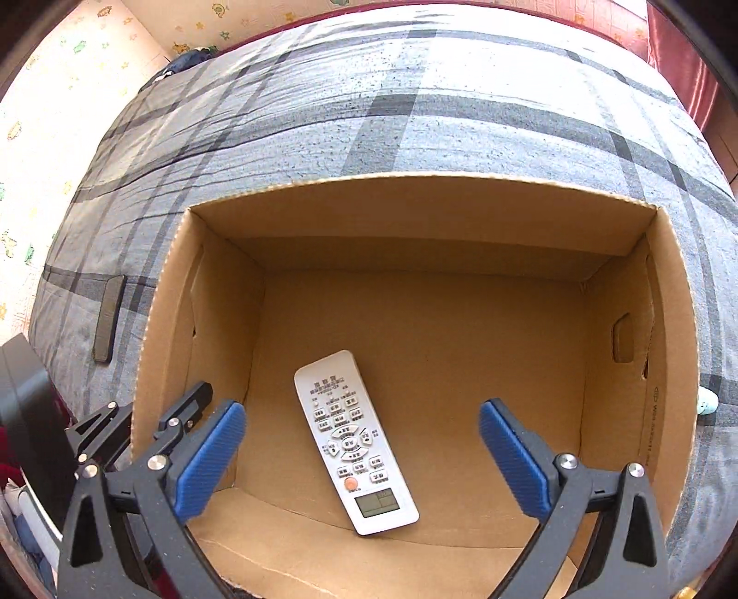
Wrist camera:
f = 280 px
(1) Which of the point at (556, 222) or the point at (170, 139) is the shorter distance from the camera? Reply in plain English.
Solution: Of the point at (556, 222) and the point at (170, 139), the camera is closer to the point at (556, 222).
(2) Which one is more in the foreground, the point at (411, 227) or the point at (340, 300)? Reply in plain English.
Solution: From the camera's viewpoint, the closer of the point at (411, 227) and the point at (340, 300) is the point at (411, 227).
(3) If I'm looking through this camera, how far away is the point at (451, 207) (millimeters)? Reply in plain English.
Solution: The point at (451, 207) sits 126 mm from the camera.
